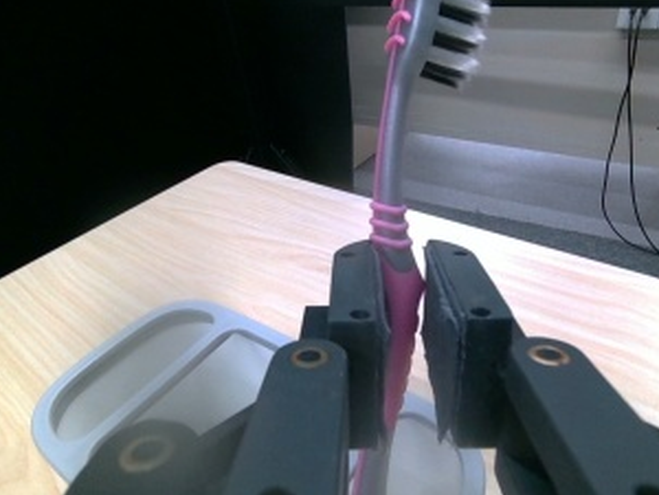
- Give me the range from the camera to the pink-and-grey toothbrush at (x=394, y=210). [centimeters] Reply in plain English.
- The pink-and-grey toothbrush at (x=394, y=210) sits 9.4 cm from the camera.
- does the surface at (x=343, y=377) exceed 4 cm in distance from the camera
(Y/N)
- Y
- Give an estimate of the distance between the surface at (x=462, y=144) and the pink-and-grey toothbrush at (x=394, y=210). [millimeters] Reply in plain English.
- The distance from the surface at (x=462, y=144) to the pink-and-grey toothbrush at (x=394, y=210) is 1594 mm.
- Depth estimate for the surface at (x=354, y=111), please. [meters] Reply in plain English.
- Seen from the camera, the surface at (x=354, y=111) lies at a depth of 1.697 m.
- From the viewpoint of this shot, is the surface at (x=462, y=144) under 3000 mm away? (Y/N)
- Y
